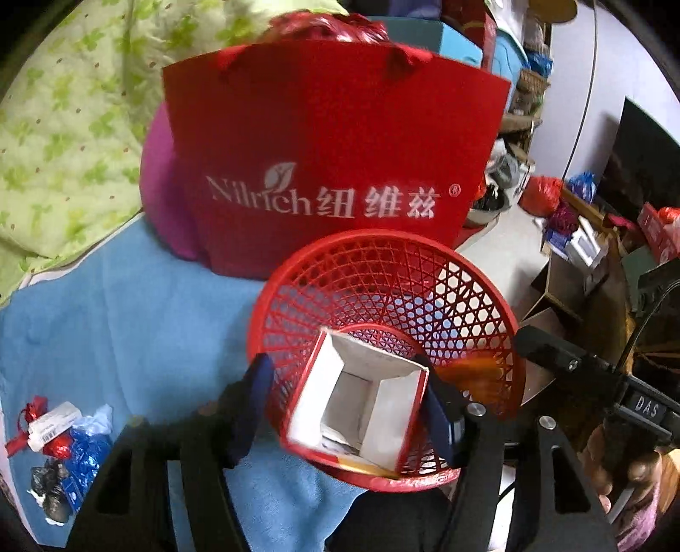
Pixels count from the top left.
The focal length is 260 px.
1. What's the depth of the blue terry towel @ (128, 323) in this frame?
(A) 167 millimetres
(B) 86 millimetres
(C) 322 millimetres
C
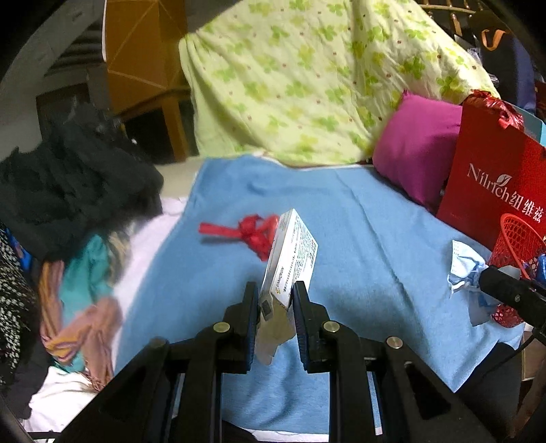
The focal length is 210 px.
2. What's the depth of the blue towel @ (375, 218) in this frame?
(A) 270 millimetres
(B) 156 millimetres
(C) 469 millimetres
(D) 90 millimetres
C
